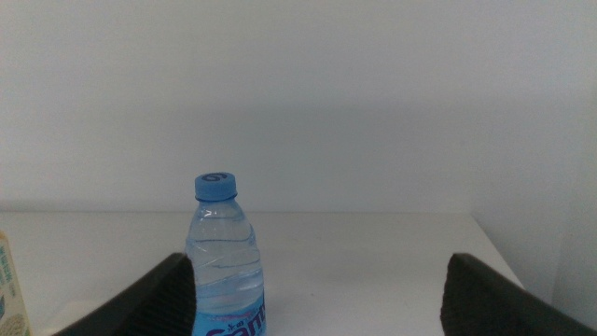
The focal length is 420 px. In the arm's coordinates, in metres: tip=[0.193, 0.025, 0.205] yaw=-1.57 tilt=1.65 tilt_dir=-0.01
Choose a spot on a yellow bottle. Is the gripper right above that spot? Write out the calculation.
Yellow bottle: at (7, 289)
Where the gripper would land: below the image
Offset right in the image ≈ -0.241 m
Offset up in the image ≈ 0.192 m
Image right, in the arm's axes = (cos(yaw), sin(yaw)) = (cos(-1.57), sin(-1.57)) = (0.001, -1.000)
Image up, in the arm's axes = (-sin(yaw), cos(yaw)) = (1.000, 0.001)
Move = offset right · image right + offset up · image up = -0.241 · (0.001, -1.000) + 0.192 · (1.000, 0.001) = (0.192, 0.241) m
Target = tip + move = (0.193, 0.025) + (0.192, 0.241) = (0.385, 0.266) m
Length of the move = √(0.192² + 0.241²) = 0.308 m
Lined up (within 0.02 m)? 0.308 ≥ 0.02, so no
